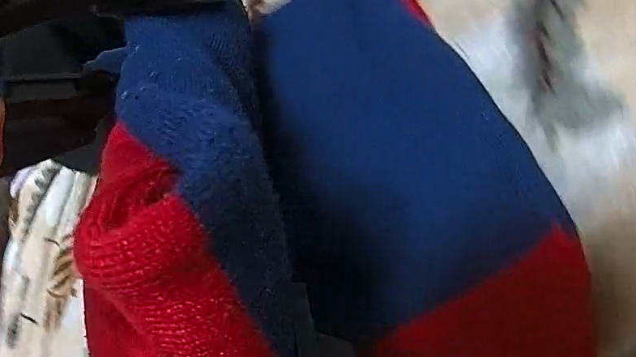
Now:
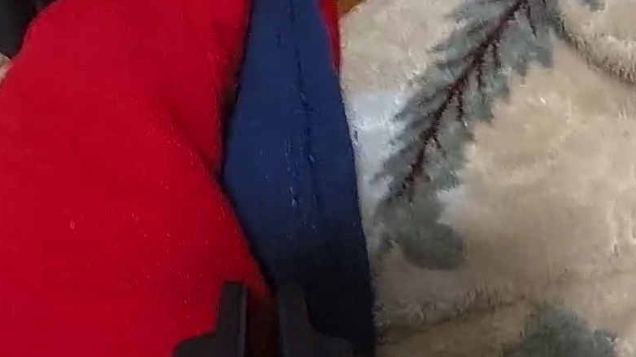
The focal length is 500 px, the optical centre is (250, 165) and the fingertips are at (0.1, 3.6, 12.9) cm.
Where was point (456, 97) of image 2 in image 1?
out of view
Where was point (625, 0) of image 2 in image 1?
out of view
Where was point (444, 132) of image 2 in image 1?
[550, 28]
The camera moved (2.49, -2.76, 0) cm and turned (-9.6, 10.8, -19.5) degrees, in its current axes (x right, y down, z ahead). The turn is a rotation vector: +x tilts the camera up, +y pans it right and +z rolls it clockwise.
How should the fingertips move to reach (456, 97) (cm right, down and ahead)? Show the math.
Match in image 1: out of view, so can't triangulate
Depth ≈ 15.6 cm
Right of the camera ≈ 6.9 cm
Down from the camera ≈ -2.3 cm
Offset = (right, down, depth) - fingertips = (6.9, -2.3, 15.6) - (0.1, 3.6, 12.9) = (6.8, -5.9, 2.7) cm
Between the fingers? no
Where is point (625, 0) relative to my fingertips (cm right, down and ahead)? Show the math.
Match in image 1: out of view, so can't triangulate
Depth ≈ 12.0 cm
Right of the camera ≈ 12.0 cm
Down from the camera ≈ -5.3 cm
Offset = (right, down, depth) - fingertips = (12.0, -5.3, 12.0) - (0.1, 3.6, 12.9) = (11.9, -8.9, -0.9) cm
Between the fingers? no
